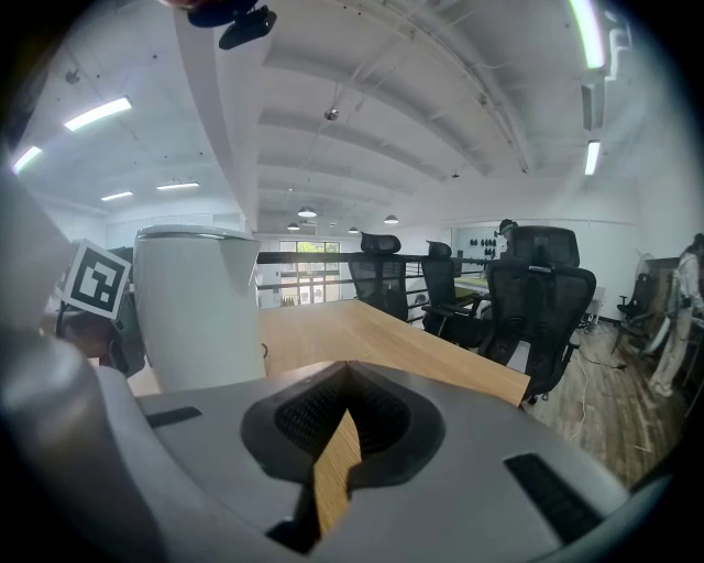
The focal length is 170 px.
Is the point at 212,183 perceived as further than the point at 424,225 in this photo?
No

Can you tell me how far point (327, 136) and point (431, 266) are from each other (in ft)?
11.687

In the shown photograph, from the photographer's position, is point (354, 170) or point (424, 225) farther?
point (424, 225)

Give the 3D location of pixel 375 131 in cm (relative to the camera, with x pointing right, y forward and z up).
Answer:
(50.8, 284.3, 315.4)

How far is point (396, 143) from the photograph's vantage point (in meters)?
3.209

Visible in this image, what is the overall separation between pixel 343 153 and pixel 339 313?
446.5 centimetres

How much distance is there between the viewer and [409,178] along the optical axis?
4.821 m

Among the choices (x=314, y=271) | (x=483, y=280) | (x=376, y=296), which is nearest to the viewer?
(x=376, y=296)

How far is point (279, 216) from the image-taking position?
633.5cm

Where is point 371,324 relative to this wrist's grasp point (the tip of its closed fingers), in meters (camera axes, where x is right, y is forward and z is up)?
(0.078, 0.489, -0.116)

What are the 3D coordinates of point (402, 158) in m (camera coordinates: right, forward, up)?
(1.310, 3.692, 3.138)

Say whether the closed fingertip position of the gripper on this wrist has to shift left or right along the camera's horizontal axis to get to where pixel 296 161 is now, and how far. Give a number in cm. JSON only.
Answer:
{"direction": "left", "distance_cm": 151.5}

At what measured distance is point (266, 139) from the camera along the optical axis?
2.829 m

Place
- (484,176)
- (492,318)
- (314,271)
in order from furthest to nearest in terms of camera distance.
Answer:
1. (314,271)
2. (484,176)
3. (492,318)

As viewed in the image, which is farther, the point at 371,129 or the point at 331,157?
the point at 331,157

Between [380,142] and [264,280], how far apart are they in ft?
22.790

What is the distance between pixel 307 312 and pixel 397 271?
0.825m

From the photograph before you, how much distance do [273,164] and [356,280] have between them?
453.5 cm

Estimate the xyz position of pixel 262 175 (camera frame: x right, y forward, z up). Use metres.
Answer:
(-2.715, 4.219, 3.153)

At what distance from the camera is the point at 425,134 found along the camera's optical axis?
8.927 ft

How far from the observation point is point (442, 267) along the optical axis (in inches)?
58.31

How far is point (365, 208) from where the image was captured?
21.117 feet

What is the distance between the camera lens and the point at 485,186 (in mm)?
3660

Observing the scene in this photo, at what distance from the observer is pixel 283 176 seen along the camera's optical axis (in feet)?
14.541

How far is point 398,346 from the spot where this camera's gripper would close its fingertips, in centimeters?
38.2

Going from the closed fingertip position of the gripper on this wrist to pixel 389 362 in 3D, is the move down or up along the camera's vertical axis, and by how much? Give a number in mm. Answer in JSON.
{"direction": "down", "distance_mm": 146}

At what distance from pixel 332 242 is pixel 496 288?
263.42 inches
